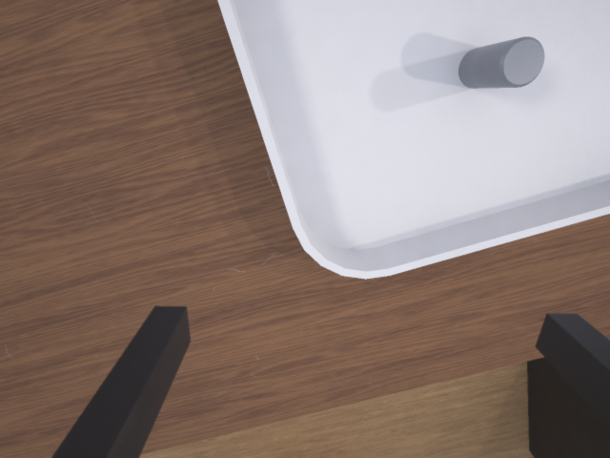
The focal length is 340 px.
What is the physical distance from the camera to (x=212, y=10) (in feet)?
0.638

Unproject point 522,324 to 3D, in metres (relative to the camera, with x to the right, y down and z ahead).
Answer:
(0.184, 0.081, 0.290)

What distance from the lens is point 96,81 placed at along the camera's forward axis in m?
0.205

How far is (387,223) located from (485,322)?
5.11 inches

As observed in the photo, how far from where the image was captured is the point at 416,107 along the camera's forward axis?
8.55 inches

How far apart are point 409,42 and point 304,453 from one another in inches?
61.23

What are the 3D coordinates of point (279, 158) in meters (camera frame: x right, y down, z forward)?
(-0.014, -0.039, 0.192)

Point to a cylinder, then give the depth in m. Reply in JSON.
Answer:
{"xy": [502, 64], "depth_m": 0.168}

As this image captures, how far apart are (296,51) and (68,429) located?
364mm

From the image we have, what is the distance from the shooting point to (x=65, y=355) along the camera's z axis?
27.5 cm

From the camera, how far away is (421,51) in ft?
0.674

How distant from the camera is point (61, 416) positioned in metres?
0.298

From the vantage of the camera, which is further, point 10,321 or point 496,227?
point 10,321

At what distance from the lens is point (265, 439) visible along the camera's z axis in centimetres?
134.0

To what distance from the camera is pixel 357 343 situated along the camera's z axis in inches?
11.30

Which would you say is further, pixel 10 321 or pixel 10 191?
pixel 10 321

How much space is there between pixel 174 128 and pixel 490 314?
0.279 meters

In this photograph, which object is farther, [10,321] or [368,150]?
[10,321]
